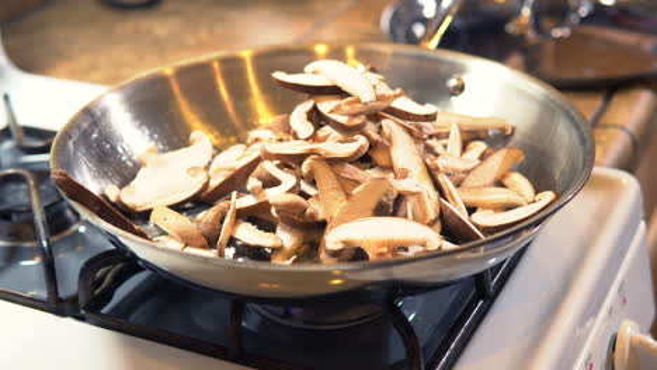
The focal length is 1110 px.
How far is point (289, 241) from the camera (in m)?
0.563
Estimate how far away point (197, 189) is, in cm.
62.0
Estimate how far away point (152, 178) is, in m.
0.638
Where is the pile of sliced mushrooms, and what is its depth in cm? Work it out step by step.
Pixel: (337, 178)
Edges: (105, 195), (552, 191)
Apparent size = √((552 − 105)² + (195 − 191)²) = 447 px
Physical size ≈ 23.9 cm
Depth = focal length × physical size / apparent size = 1110 × 23.9 / 447 = 59.3 cm
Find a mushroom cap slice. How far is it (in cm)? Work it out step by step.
Pixel: (381, 236)
Edges: (324, 237), (440, 236)
Apparent size = √((440 − 324)² + (237 − 236)²) = 116 px
Physical size ≈ 5.5 cm
Depth = focal length × physical size / apparent size = 1110 × 5.5 / 116 = 52.6 cm
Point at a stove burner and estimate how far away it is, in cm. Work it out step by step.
Pixel: (320, 314)
Edges: (251, 309), (382, 313)
Apparent size = √((382 − 251)² + (313 − 309)²) = 131 px
Physical size ≈ 6.8 cm
Depth = focal length × physical size / apparent size = 1110 × 6.8 / 131 = 57.6 cm
